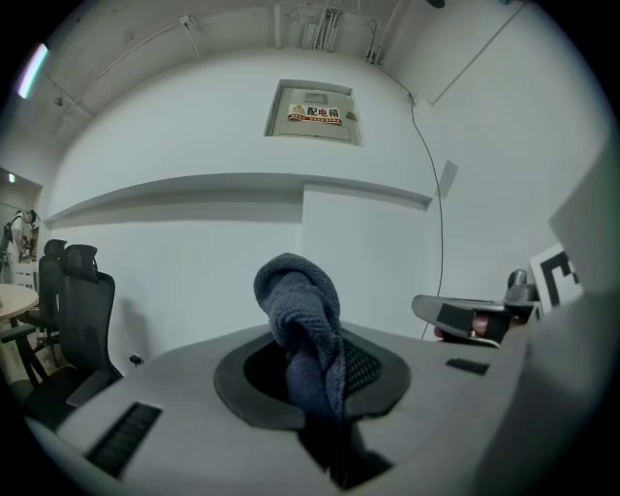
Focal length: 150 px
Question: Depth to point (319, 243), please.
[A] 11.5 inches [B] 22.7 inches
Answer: B

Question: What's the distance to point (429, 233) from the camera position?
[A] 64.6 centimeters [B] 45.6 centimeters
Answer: A

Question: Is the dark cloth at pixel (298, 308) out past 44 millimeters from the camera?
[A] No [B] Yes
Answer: B

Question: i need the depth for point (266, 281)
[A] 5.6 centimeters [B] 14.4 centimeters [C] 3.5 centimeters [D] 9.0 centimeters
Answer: D

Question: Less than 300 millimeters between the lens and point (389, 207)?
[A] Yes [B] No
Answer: B

